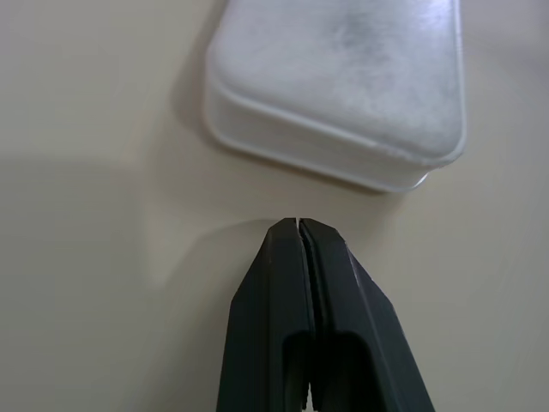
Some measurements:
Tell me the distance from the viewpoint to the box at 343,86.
Its depth is about 8.8 centimetres.
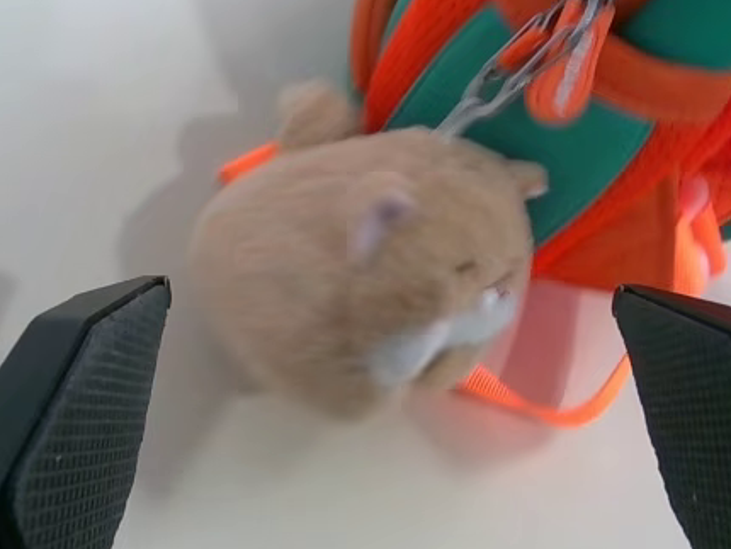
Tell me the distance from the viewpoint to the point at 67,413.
Its depth is about 6.6 centimetres.
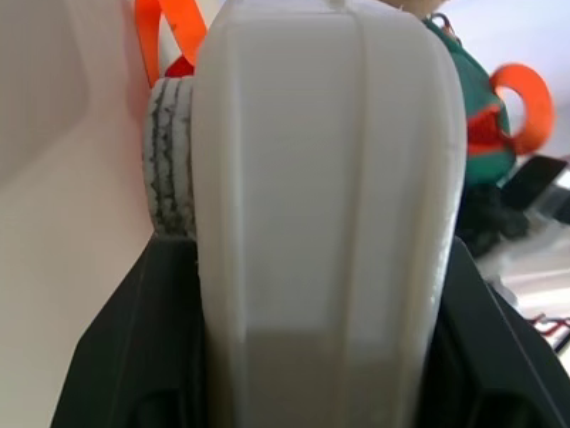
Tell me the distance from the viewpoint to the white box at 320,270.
Its depth is about 5.9 centimetres.
